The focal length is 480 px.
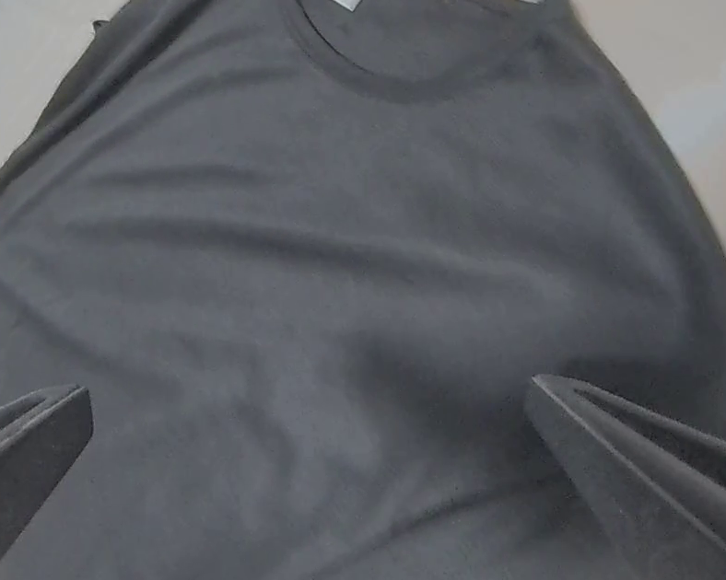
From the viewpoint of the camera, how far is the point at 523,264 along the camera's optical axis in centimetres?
13.9

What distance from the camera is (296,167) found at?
0.621 ft

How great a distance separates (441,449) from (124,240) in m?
0.20

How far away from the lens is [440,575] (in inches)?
5.20

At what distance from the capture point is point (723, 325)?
11.0cm

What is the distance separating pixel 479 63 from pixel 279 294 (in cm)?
11.2

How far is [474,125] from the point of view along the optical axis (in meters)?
0.15

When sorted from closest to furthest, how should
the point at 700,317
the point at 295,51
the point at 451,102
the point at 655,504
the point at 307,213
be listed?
1. the point at 655,504
2. the point at 700,317
3. the point at 451,102
4. the point at 307,213
5. the point at 295,51

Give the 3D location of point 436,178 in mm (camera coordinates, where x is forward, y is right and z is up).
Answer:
(159, 25, 37)

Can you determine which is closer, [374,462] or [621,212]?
[621,212]

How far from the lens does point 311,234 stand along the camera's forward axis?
17.8cm

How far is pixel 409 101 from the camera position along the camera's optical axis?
170mm

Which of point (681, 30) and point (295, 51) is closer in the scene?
point (681, 30)

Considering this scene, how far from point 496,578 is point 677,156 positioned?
126mm

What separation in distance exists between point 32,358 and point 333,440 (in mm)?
233

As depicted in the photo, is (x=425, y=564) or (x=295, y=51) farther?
(x=295, y=51)

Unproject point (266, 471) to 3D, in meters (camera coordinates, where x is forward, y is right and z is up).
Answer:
(0.169, -0.032, -0.065)

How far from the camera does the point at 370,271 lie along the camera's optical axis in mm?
164

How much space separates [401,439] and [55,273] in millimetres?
253

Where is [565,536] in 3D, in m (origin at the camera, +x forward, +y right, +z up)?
(0.120, 0.052, -0.065)

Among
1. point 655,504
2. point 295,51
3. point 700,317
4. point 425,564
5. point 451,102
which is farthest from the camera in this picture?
point 295,51

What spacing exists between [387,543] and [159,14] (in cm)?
31.1

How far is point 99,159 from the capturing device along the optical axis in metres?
0.28
